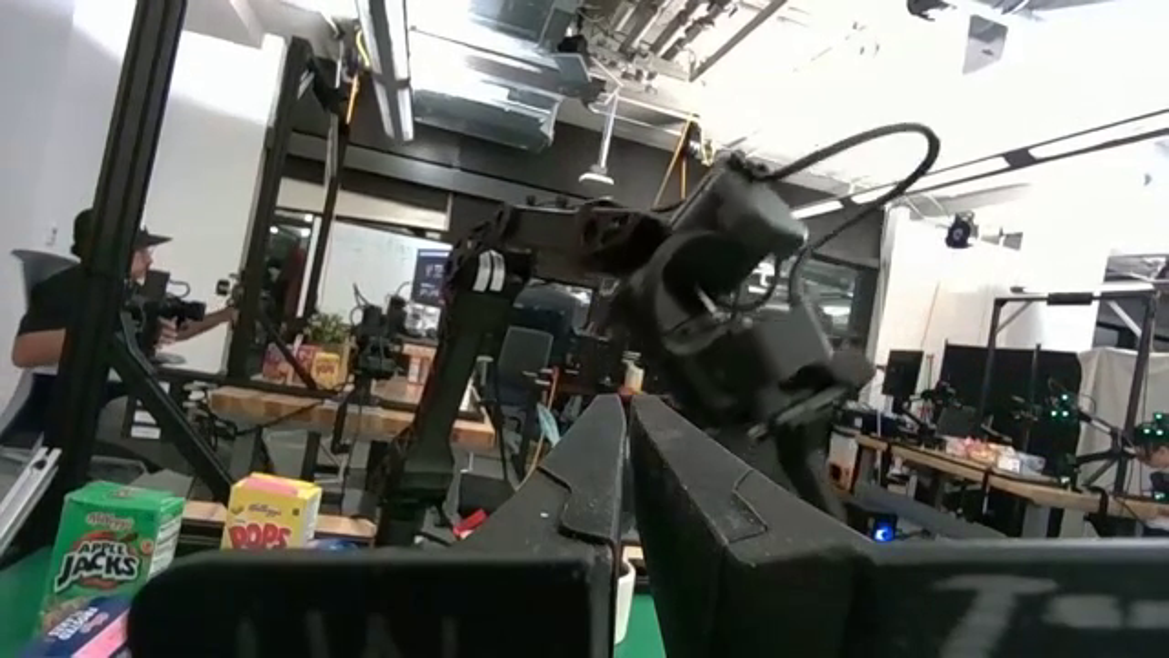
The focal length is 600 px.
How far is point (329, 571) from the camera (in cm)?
3.6
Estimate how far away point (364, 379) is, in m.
1.91
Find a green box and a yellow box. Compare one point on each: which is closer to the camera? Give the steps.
Green box: pixel (115, 545), depth ≈ 48.1 cm
Yellow box: pixel (274, 505), depth ≈ 58.1 cm
Compare the depths: 48.1 < 58.1
Closer: green box
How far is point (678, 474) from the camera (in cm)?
7.5
